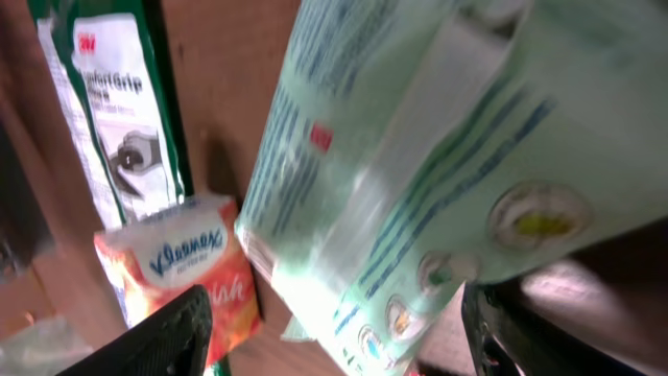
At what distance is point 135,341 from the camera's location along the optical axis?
63 millimetres

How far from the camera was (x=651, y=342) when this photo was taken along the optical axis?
73 mm

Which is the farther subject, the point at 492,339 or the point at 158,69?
the point at 158,69

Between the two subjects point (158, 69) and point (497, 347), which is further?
point (158, 69)

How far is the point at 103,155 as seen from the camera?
0.19m

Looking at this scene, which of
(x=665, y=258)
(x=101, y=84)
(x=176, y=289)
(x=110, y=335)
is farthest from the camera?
(x=110, y=335)

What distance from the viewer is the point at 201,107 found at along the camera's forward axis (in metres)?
0.14

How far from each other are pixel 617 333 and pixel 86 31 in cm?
22.9

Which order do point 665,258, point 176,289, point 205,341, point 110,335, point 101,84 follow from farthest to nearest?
point 110,335 → point 101,84 → point 176,289 → point 205,341 → point 665,258

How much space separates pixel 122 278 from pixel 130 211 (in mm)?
81

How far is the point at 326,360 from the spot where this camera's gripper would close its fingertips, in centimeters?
7.5

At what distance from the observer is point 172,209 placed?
5.60 inches

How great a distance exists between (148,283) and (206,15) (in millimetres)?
101

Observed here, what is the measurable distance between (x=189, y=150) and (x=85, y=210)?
226 mm

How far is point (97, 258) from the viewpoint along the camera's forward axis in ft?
1.17

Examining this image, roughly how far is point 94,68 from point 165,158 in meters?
0.06

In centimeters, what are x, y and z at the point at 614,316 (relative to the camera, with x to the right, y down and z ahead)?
(6.4, 2.9, 7.6)

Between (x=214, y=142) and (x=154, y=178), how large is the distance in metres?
0.05

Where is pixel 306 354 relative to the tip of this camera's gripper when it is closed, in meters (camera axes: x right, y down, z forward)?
(-0.012, 0.047, 0.069)

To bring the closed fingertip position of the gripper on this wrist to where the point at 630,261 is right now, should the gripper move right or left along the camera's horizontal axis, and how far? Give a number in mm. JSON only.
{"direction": "right", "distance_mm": 63}

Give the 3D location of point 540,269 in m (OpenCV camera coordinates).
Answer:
(0.051, 0.020, 0.082)

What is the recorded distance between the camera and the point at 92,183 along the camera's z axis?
243 mm

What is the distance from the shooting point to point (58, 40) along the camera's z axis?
0.18 meters

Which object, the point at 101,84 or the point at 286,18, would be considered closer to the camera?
the point at 286,18

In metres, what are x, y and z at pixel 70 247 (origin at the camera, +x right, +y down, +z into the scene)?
(-0.327, 0.076, 0.421)

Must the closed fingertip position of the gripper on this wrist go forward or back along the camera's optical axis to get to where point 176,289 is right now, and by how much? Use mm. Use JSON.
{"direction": "forward", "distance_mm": 38}

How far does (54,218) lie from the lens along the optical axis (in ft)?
1.37
